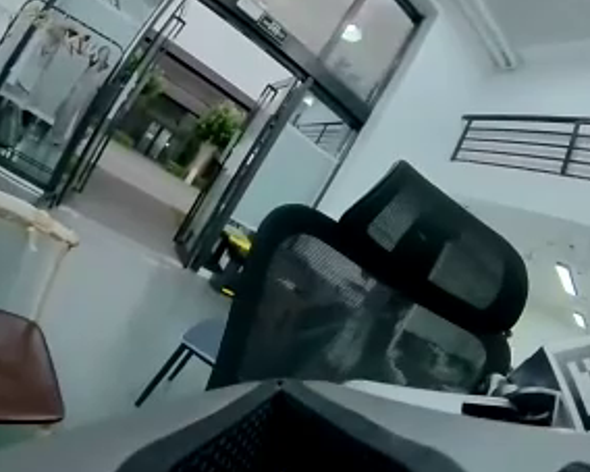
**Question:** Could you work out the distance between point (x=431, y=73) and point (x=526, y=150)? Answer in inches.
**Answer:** My estimate is 61.2 inches.

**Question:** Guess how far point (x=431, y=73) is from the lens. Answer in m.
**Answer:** Looks like 3.647 meters.

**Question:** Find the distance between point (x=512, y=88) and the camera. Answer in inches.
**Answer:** The camera is 145.5 inches from point (x=512, y=88).

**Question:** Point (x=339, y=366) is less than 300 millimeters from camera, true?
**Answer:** No

